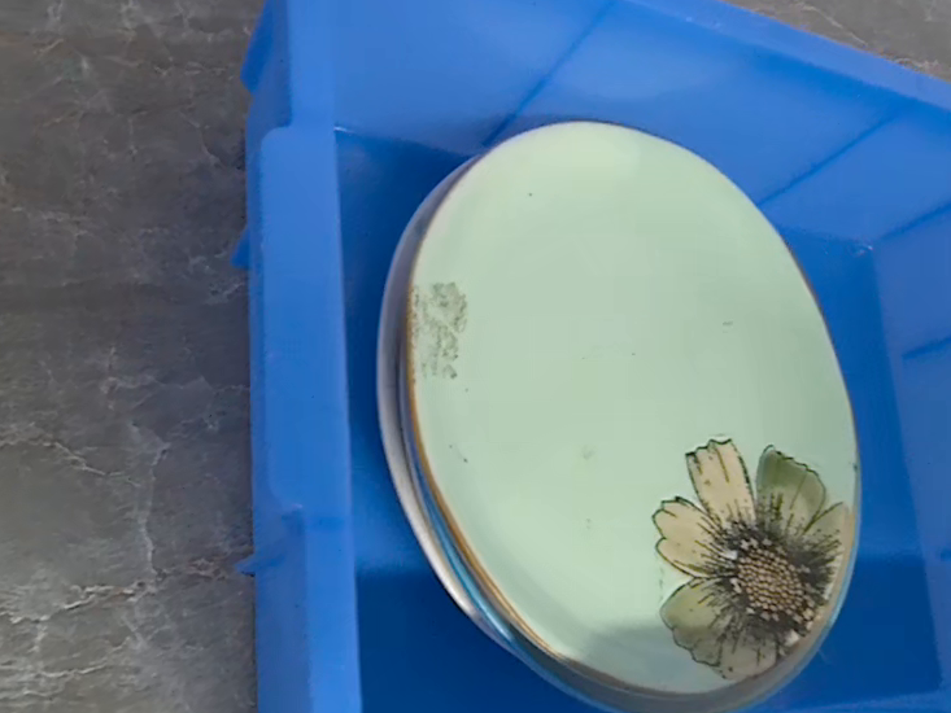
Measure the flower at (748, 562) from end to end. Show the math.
Actual size: about 7.3 cm
Opposite edges: (655, 511), (828, 606)
Size in the image = sqrt((828 - 655)^2 + (606 - 511)^2) = 197 px
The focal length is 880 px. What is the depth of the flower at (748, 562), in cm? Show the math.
Depth = focal length * actual size / size in the image = 880 * 7.3 / 197 = 32.6 cm
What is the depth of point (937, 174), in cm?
39.9
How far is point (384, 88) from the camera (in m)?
0.313
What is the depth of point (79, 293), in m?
0.283
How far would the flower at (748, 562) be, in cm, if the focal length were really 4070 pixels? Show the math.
Depth = focal length * actual size / size in the image = 4070 * 7.3 / 197 = 150.8 cm
